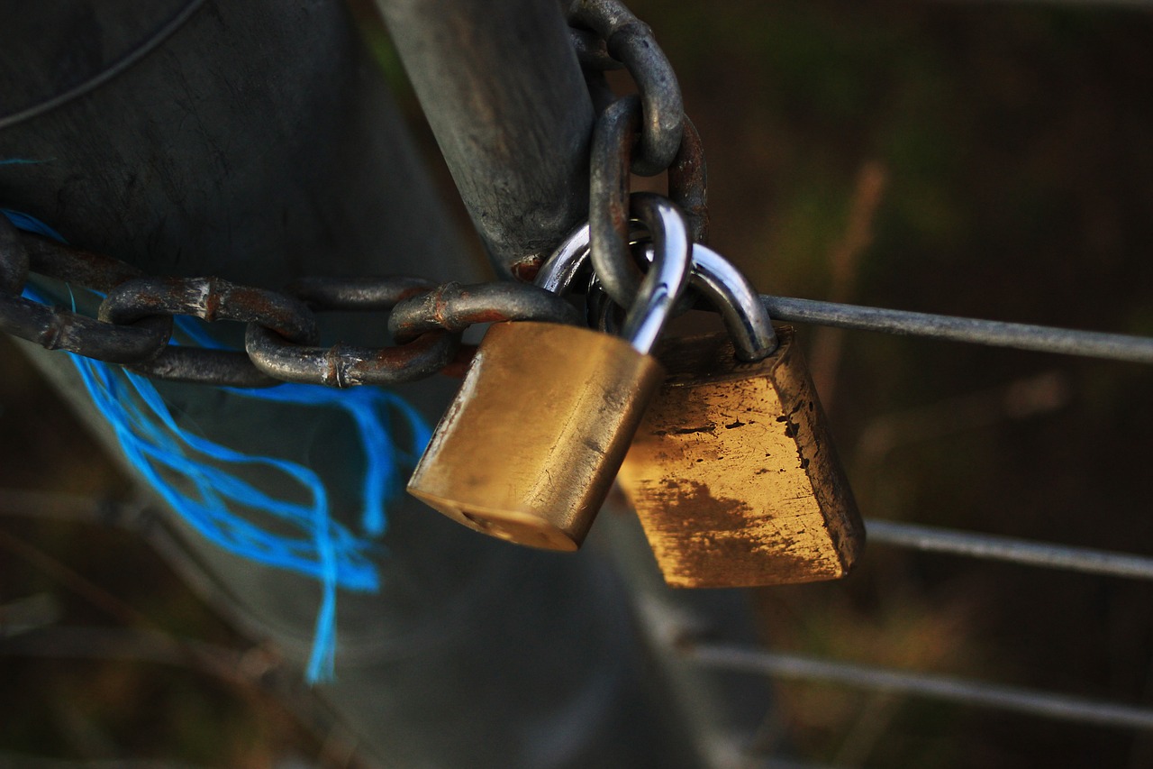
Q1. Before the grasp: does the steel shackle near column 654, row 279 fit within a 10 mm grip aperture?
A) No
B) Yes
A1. A

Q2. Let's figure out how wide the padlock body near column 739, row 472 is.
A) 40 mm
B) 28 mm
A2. A

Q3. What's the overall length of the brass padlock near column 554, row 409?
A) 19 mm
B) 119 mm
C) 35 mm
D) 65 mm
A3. D

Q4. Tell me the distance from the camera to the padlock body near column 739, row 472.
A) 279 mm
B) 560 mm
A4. A

